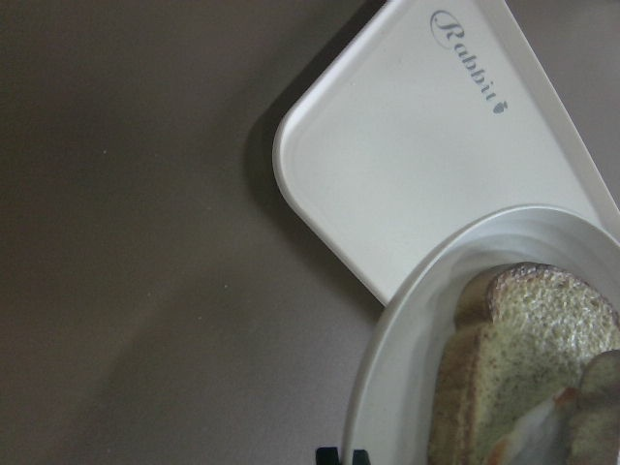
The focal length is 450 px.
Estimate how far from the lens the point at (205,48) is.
Estimated at 21.4 centimetres.
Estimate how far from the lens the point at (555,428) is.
Estimated at 16.1 centimetres.
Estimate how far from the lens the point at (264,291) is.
Estimated at 22.8 centimetres.
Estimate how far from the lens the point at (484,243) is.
Estimated at 18.9 centimetres.
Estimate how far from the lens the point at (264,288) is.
Estimated at 22.8 centimetres.
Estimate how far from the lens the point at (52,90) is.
Estimated at 17.9 centimetres.
